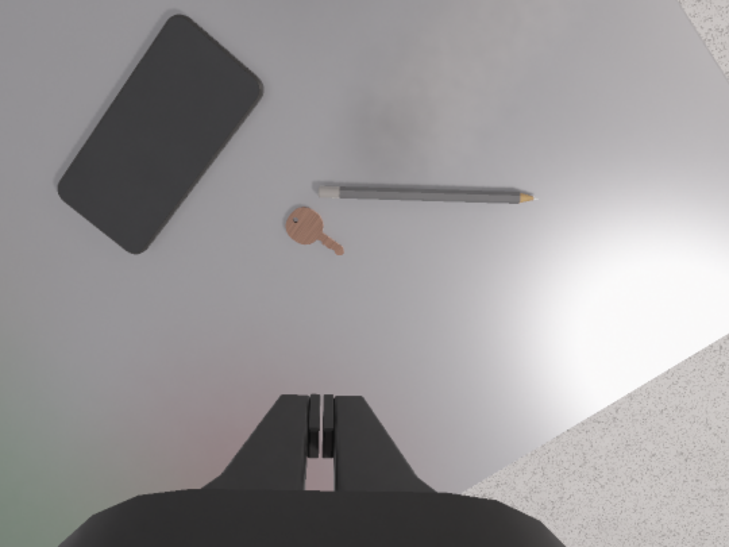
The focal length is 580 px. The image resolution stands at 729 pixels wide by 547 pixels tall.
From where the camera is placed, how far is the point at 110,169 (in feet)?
1.29

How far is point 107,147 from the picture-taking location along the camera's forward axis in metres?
0.39

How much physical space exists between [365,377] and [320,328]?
0.05 m

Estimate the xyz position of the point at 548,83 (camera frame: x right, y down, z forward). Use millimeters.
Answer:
(117, -121, 372)

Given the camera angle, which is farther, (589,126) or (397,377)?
(397,377)

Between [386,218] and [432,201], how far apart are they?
33mm

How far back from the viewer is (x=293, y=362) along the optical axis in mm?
438

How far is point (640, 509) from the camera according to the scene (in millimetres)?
1279

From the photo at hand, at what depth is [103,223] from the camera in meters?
0.40

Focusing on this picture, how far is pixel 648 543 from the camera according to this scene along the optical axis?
1.30 meters

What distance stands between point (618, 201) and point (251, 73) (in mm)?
257

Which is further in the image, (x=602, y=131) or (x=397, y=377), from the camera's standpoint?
(x=397, y=377)

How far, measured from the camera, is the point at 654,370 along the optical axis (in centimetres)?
42.7

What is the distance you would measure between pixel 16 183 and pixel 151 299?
0.414 feet

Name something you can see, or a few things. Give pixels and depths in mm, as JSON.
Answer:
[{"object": "pencil", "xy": [424, 195], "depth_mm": 389}, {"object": "phone", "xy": [159, 134], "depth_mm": 384}, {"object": "key", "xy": [309, 228], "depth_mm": 403}]

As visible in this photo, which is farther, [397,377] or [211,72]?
[397,377]

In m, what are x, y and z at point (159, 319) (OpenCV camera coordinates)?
(-0.156, 0.035, 0.433)

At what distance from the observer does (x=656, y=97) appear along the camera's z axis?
372 mm
